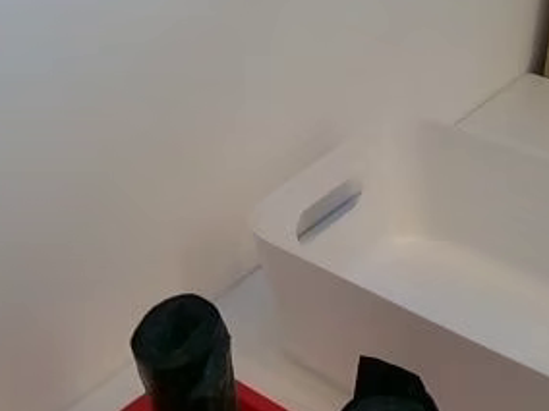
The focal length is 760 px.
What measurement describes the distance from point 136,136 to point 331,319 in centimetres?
17.2

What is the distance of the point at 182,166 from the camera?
54.5 centimetres

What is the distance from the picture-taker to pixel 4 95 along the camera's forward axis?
1.398 feet

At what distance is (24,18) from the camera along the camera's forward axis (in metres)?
0.42

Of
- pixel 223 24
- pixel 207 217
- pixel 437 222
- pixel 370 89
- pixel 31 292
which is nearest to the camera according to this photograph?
pixel 31 292

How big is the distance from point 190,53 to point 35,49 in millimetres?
112

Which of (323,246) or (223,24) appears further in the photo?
(323,246)

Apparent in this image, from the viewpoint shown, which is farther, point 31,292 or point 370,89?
point 370,89

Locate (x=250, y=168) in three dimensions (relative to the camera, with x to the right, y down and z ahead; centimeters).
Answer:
(-1.8, -2.8, 60.1)

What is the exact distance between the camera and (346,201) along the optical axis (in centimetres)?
60.7

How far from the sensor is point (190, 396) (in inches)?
13.73

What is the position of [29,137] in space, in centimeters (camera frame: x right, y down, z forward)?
(-13.6, -3.7, 44.6)

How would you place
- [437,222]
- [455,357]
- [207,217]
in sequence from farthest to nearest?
[437,222], [207,217], [455,357]

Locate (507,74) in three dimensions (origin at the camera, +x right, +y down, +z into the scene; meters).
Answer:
(0.278, -0.157, 0.900)

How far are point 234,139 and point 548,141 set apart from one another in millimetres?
392

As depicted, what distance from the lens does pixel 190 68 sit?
517 millimetres

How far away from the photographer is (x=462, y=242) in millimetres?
621

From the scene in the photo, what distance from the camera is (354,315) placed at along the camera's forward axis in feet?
1.53

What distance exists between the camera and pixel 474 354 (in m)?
0.41

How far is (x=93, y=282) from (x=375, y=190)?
235mm

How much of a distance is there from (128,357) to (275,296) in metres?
0.13

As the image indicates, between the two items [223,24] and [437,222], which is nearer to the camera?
[223,24]

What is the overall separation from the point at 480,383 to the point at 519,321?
171mm
